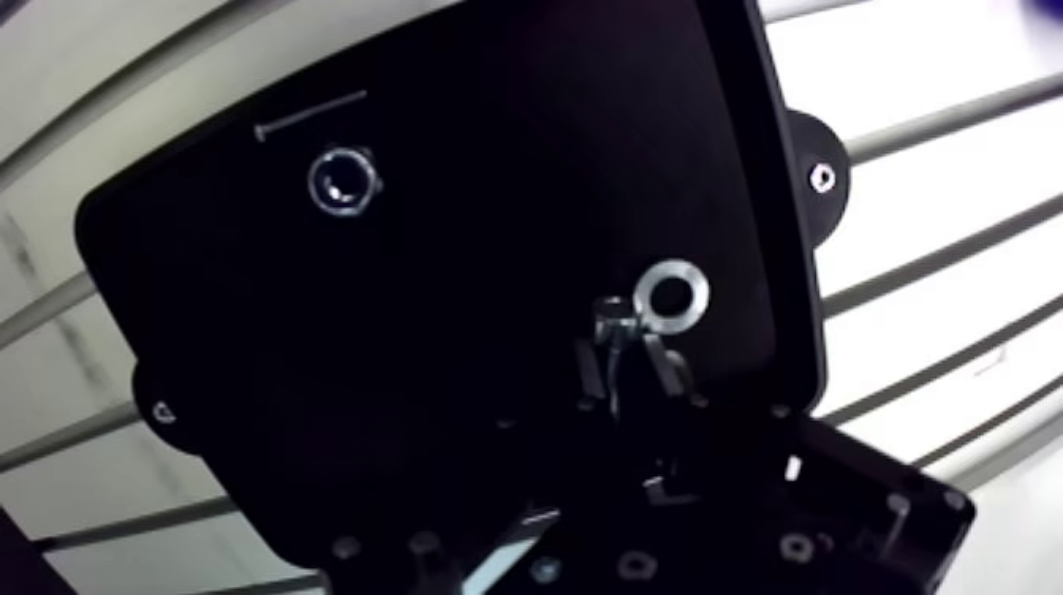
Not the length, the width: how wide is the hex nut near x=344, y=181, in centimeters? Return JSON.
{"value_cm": 2.0}
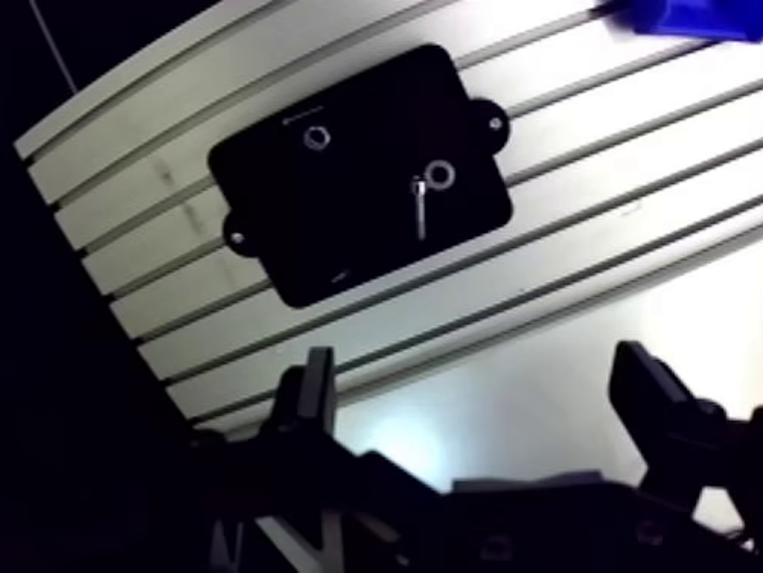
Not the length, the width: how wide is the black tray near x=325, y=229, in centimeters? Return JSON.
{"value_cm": 15.1}
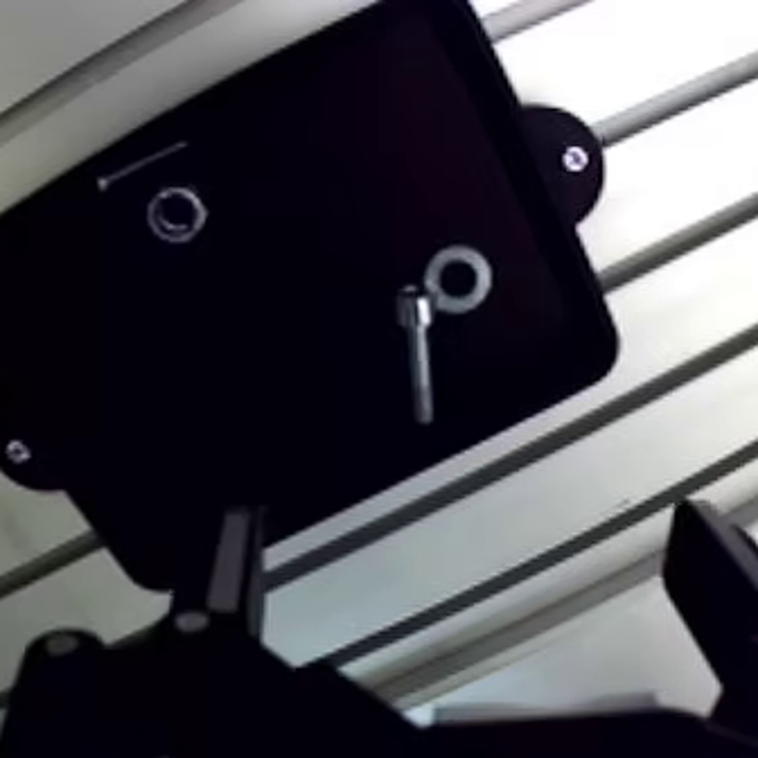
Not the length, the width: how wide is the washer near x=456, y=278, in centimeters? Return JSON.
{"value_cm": 2.3}
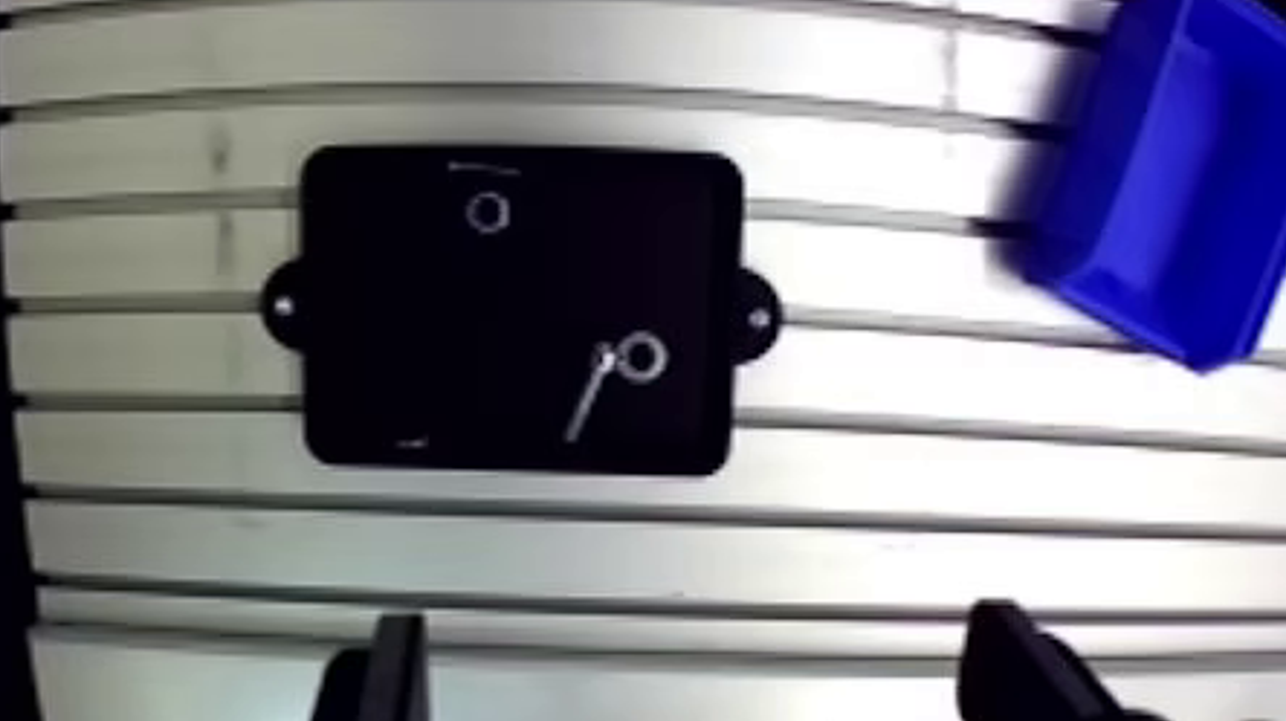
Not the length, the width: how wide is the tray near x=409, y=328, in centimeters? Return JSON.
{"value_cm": 15.1}
